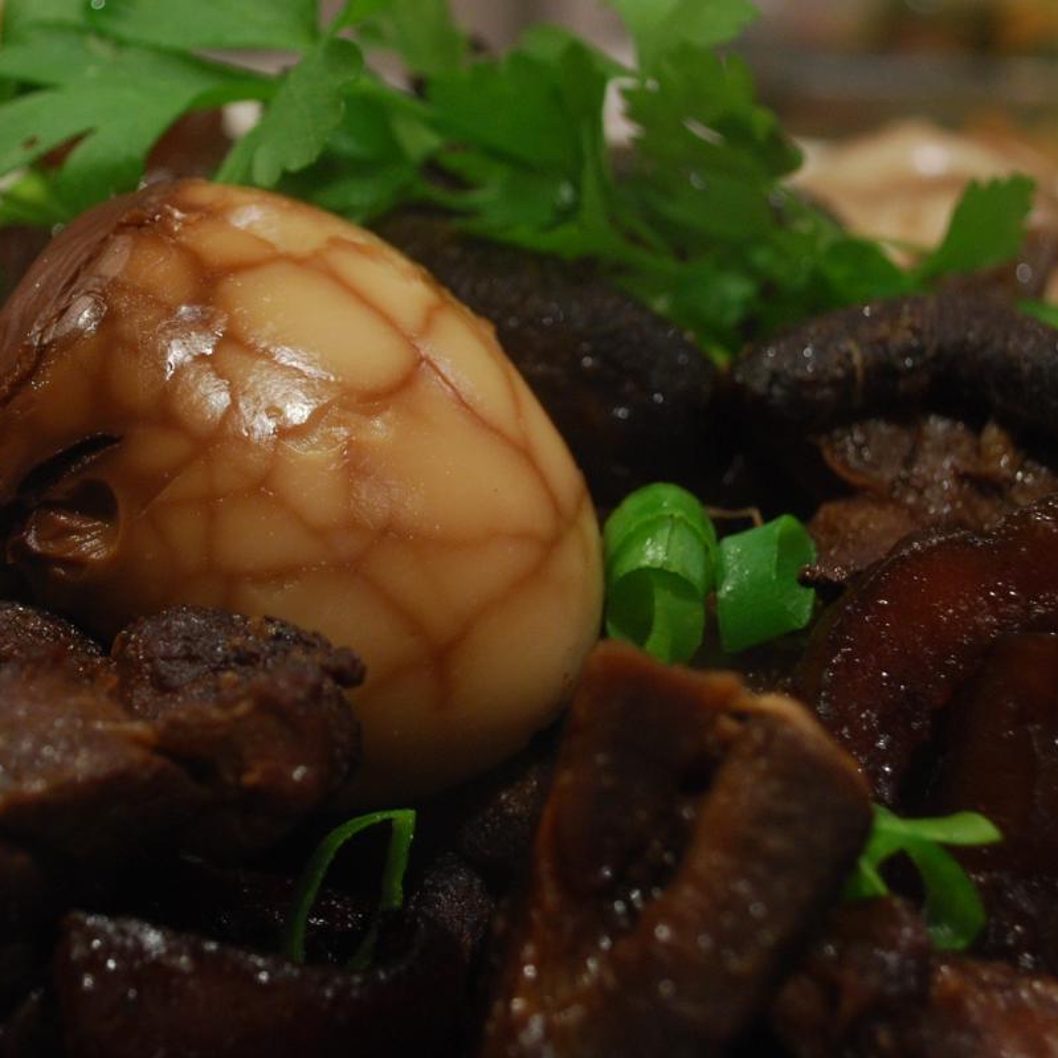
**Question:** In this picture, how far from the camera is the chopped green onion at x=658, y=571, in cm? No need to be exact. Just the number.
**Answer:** 27

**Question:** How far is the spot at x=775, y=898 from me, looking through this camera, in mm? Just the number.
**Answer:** 235

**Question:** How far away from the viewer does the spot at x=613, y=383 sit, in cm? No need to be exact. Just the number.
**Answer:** 28

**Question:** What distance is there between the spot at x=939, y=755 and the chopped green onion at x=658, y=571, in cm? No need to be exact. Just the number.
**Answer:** 3

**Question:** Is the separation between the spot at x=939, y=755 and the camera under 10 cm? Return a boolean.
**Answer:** False

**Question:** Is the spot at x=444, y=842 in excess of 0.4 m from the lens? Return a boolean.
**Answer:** False

